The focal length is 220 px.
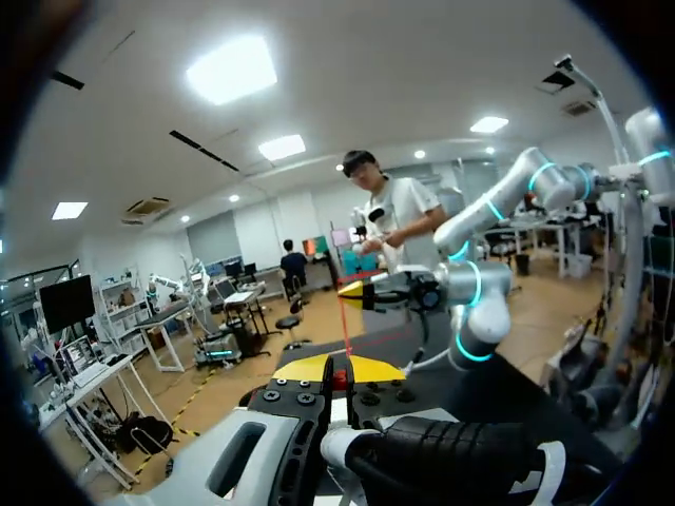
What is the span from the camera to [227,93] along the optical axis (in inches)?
50.97

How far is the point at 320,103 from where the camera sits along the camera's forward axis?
2029mm

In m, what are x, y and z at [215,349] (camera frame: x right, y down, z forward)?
(-1.536, 1.076, 2.243)

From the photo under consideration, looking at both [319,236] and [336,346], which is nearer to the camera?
[336,346]

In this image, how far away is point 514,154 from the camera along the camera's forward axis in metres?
3.869

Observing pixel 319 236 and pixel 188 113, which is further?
pixel 319 236

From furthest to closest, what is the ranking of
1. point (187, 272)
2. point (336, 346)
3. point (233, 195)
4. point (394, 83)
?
point (233, 195) > point (187, 272) > point (394, 83) > point (336, 346)

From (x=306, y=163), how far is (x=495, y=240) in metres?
3.346

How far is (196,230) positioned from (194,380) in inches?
160.87

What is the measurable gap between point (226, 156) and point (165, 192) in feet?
4.340

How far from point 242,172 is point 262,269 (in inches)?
94.63

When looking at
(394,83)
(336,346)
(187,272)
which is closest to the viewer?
(336,346)

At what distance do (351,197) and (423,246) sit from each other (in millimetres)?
4078

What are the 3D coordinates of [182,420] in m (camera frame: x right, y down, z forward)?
(-1.437, 1.437, 1.222)

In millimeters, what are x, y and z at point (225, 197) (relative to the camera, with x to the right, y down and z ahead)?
(-2424, -1305, 4040)

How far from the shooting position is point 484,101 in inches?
83.89

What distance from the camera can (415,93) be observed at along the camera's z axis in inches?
79.56

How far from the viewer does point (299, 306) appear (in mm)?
2348

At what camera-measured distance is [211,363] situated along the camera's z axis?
7.720 feet

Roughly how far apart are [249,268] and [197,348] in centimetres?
270.7

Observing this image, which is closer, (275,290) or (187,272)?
(187,272)

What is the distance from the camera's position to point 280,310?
4.169 metres

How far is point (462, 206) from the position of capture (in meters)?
2.233
